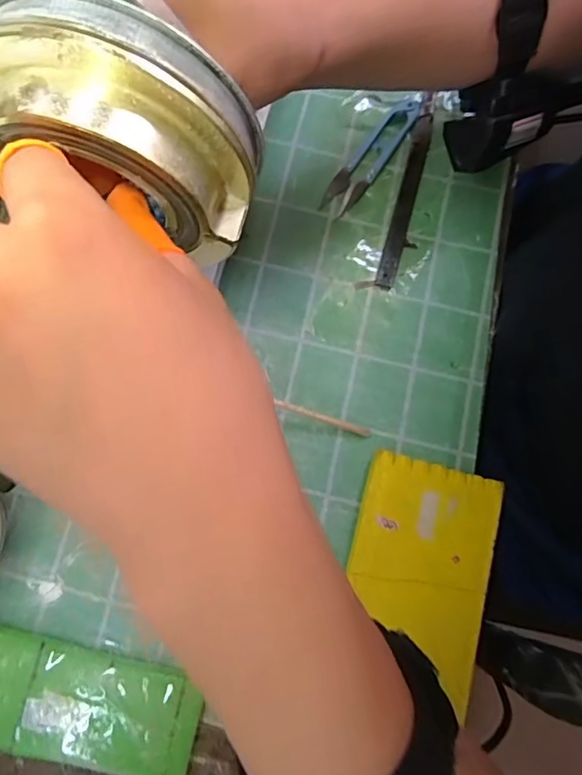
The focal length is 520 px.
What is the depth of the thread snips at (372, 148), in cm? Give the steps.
Edges: (419, 96), (325, 208)
Actual size ≈ 10.6 cm
Size in pixels = √((419 − 325)² + (208 − 96)²) = 146 px
Depth = focal length × actual size ÷ size in pixels = 520 × 10.6 ÷ 146 = 37.8 cm
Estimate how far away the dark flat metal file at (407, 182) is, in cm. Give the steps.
Edges: (431, 97), (382, 290)
Actual size ≈ 14.2 cm
Size in pixels = √((431 − 382)² + (290 − 97)²) = 199 px
Depth = focal length × actual size ÷ size in pixels = 520 × 14.2 ÷ 199 = 37.1 cm
